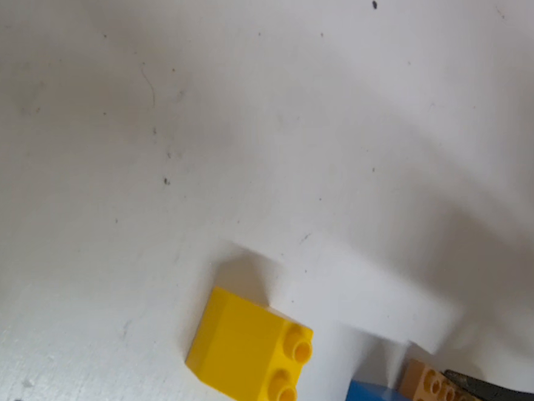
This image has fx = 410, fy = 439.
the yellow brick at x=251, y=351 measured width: 41 millimeters
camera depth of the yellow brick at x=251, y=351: 147 millimeters
